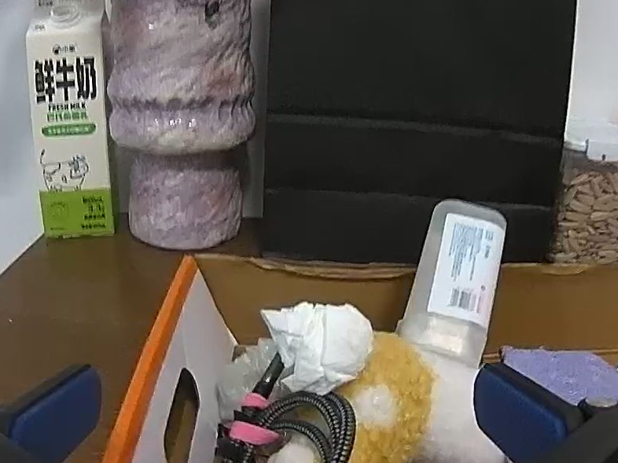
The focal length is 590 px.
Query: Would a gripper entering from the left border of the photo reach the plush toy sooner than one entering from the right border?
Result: no
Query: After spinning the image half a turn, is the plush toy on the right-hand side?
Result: no
